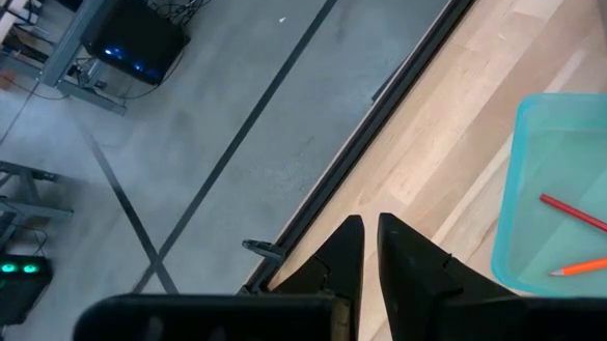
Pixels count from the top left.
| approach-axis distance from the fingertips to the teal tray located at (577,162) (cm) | 24.1 |
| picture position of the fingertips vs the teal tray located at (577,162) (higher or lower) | lower |
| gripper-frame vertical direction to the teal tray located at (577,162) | down |
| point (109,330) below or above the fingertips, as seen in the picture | below |
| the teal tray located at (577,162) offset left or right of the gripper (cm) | 24.6 right |
